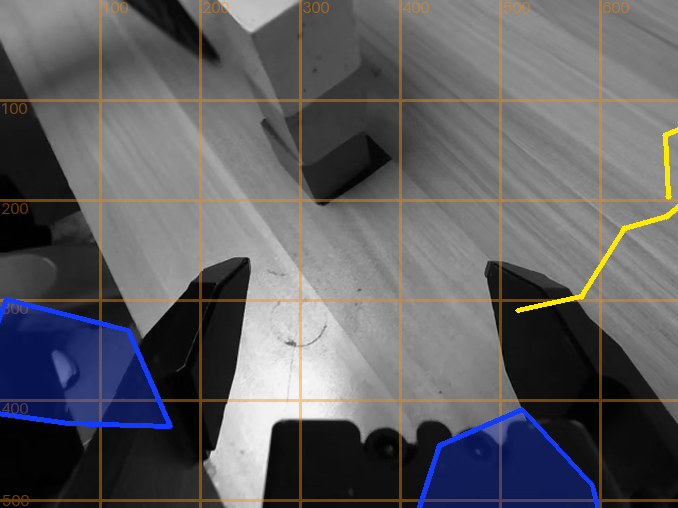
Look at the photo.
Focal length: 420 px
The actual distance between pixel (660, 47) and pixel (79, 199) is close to 36.4 centimeters.
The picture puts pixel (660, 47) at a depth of 23.4 centimeters.
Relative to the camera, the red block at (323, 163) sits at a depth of 21.1 centimeters.
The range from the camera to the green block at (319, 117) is 17.8 centimeters.
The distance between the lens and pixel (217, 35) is 31.0 centimeters.
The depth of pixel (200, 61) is 30.3 centimeters.
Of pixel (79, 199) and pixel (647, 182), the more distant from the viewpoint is pixel (79, 199).
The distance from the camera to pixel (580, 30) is 25.0 centimeters.
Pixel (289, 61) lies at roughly 14.7 centimeters from the camera.
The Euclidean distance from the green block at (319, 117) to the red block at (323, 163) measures 3.5 centimeters.
